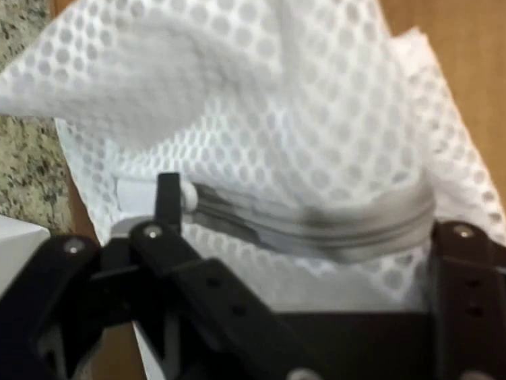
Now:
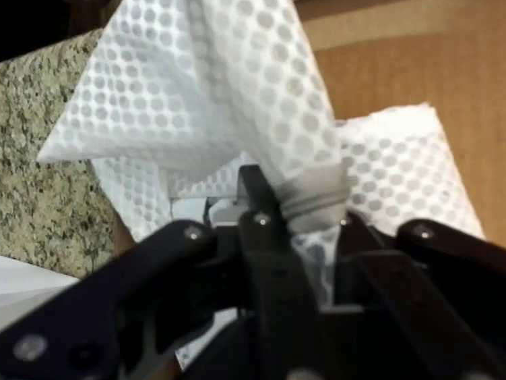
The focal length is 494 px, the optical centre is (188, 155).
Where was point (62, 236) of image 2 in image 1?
[22, 183]
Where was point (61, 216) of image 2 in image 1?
[19, 162]
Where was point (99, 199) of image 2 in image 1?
[51, 142]
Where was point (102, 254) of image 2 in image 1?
[60, 199]
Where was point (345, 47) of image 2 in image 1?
out of view
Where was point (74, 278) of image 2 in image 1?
[36, 224]
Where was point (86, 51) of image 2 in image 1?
out of view
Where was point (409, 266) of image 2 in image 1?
on the gripper
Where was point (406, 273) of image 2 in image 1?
on the gripper
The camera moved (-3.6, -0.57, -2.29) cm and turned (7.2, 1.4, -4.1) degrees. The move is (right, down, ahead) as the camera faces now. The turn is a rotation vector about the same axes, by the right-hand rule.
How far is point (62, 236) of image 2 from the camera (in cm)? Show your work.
Match in image 1: (22, 183)
Lens distortion: small
Without the rotation = (22, 183) rotated by (-7.2, -1.4, 4.1) degrees = (2, 234)
Shift in x = 2 - 62 = -60 px
Pixels from centre = 2 - 188 = -186 px
Depth = (focal length · move right - pixels from centre · move ahead) / shift = (494 · (-3.6) - (-186) · (-2.29)) / (-60) = (-1778.4 - 425.94) / (-60) = -2204.34 / (-60) = 36.7 cm
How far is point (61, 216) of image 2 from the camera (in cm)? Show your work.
Match in image 1: (19, 162)
Lens distortion: small
Without the rotation = (19, 162) rotated by (-7.2, -1.4, 4.1) degrees = (2, 212)
Shift in x = 2 - 61 = -59 px
Pixels from centre = 2 - 188 = -186 px
Depth = (focal length · move right - pixels from centre · move ahead) / shift = (494 · (-3.6) - (-186) · (-2.29)) / (-59) = (-1778.4 - 425.94) / (-59) = -2204.34 / (-59) = 37.4 cm
